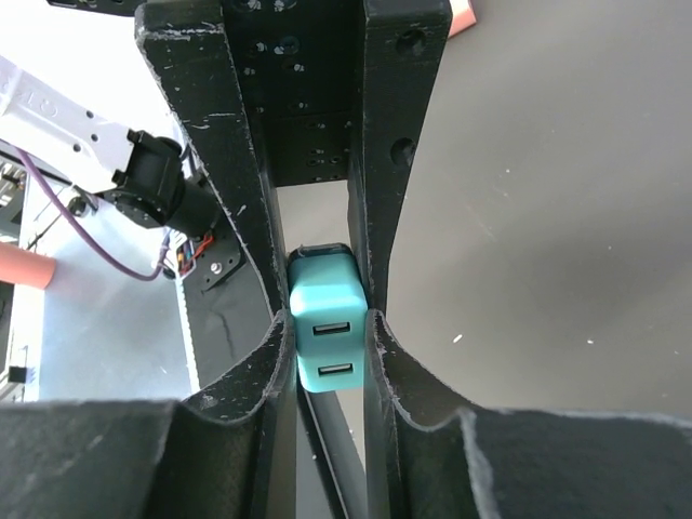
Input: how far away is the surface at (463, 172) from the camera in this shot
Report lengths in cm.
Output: 37.1cm.
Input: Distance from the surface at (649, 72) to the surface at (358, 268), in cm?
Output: 30.4cm.
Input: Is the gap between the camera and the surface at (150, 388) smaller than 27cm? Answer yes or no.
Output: No.
